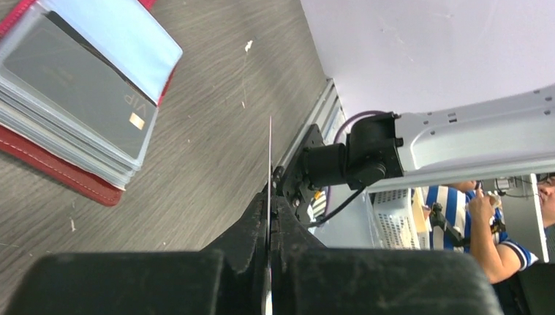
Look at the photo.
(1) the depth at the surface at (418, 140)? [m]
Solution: 0.387 m.
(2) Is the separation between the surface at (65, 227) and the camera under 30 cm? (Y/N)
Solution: Y
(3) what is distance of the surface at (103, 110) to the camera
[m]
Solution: That's 0.196 m.
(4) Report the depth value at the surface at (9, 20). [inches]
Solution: The depth is 6.9 in.
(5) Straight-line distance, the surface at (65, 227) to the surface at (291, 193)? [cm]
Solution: 28.8 cm or so.
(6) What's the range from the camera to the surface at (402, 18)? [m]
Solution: Around 0.613 m.
